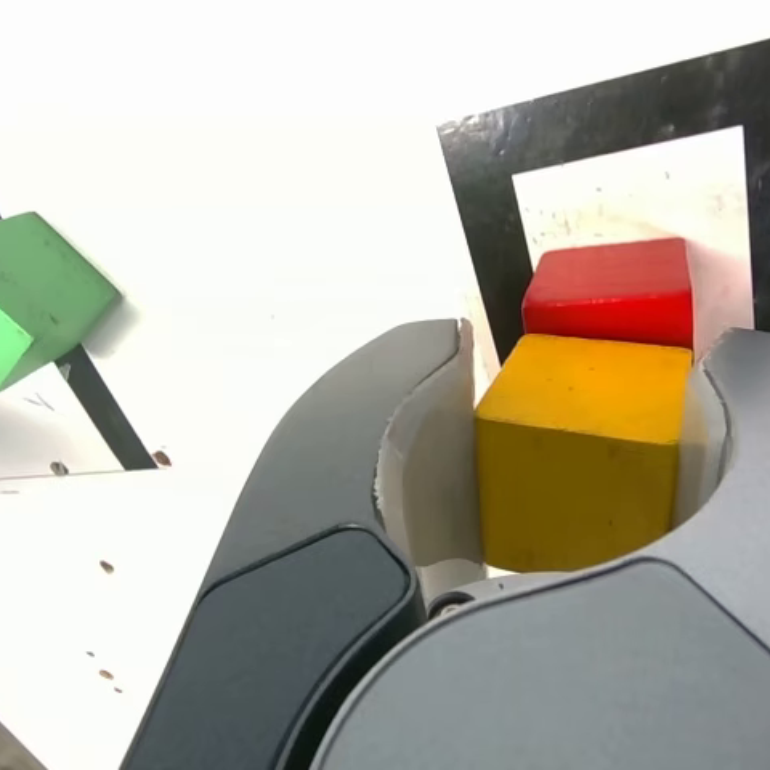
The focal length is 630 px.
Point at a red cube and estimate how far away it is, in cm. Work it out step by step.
Location: (624, 292)
Edges: (526, 293), (690, 293)
Size in the image = 690 - 526 = 164 px
True size ~ 3.9 cm
Depth = focal length * true size / size in the image = 630 * 3.9 / 164 = 15.0 cm
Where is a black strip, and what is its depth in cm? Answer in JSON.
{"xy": [762, 87], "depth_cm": 15.3}
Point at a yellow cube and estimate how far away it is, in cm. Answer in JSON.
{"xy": [581, 416], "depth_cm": 11.4}
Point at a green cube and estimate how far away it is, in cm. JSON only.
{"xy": [39, 297], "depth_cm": 20.9}
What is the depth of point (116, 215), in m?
0.216
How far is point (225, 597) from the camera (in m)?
0.069
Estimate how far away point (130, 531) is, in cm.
31.1
